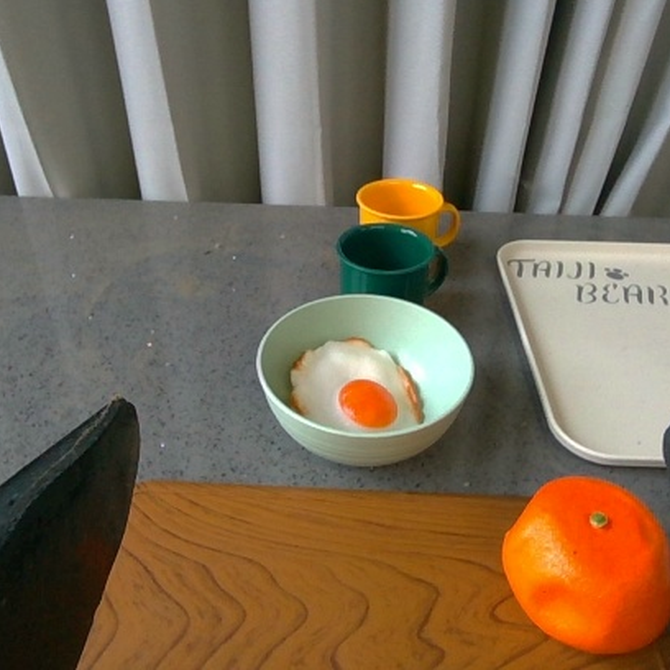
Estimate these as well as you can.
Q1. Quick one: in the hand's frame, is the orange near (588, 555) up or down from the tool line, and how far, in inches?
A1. 7in down.

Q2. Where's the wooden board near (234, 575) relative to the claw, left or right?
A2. Left.

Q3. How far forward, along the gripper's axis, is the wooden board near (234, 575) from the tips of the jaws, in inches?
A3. 5in.

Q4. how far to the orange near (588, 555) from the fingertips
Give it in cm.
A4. 22cm.

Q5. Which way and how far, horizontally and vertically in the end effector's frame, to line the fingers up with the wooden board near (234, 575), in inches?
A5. 2in left, then 8in down.

